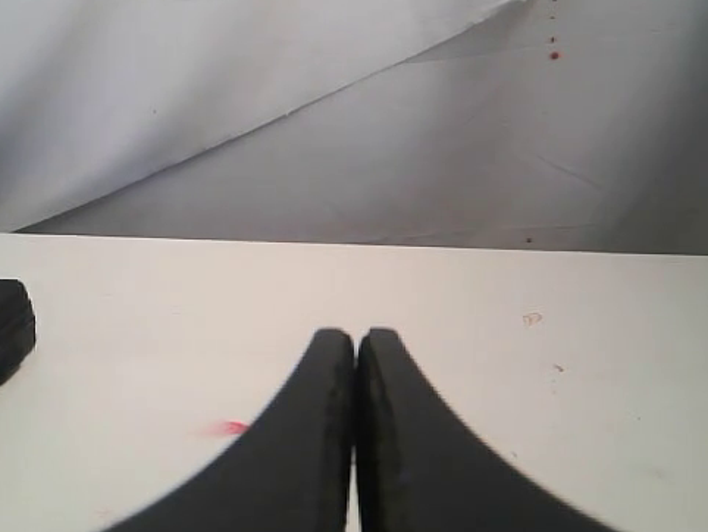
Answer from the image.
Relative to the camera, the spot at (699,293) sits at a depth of 61.9 cm.
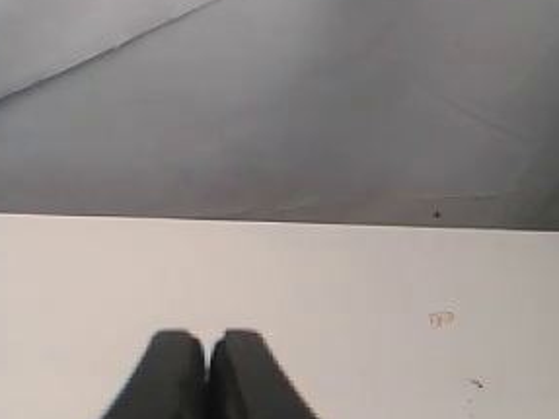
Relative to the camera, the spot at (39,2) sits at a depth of 90.0 cm.
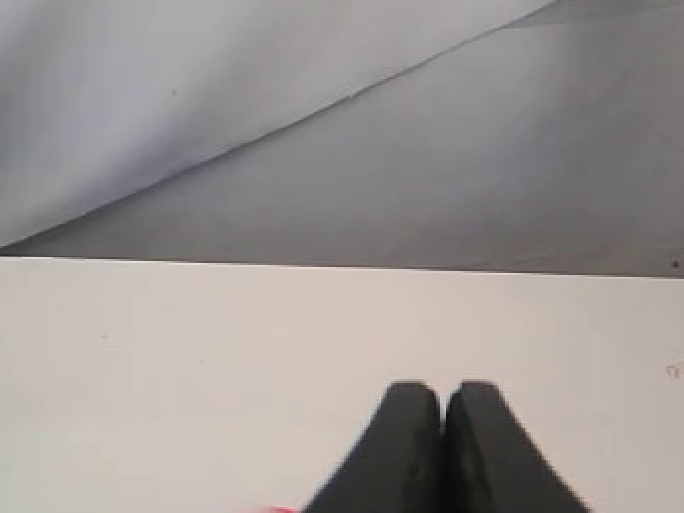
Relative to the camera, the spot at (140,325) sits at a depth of 67.3 cm.
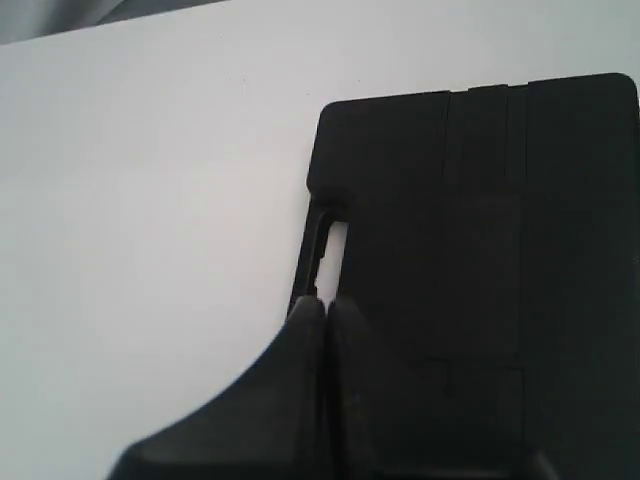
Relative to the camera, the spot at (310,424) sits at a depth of 6.4 cm.
